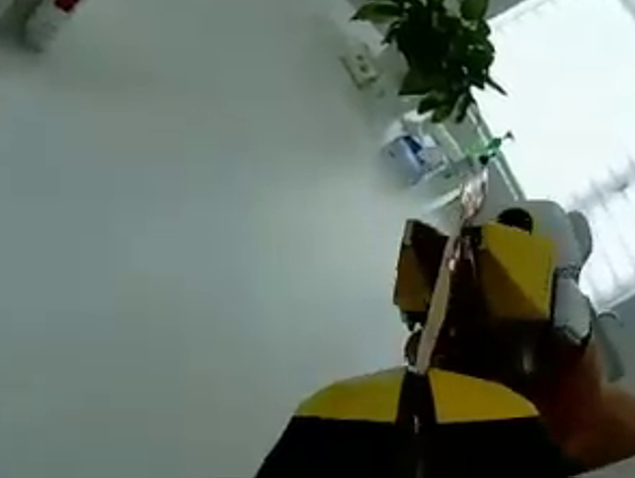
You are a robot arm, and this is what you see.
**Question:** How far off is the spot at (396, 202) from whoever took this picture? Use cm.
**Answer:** 85.1 cm

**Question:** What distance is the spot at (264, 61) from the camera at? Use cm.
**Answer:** 61.8 cm

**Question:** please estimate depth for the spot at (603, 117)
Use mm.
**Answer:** 2007 mm

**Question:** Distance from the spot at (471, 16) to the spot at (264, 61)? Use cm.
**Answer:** 65.2 cm

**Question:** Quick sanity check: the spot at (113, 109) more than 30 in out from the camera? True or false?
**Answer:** False

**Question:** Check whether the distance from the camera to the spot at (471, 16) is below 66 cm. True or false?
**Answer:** False

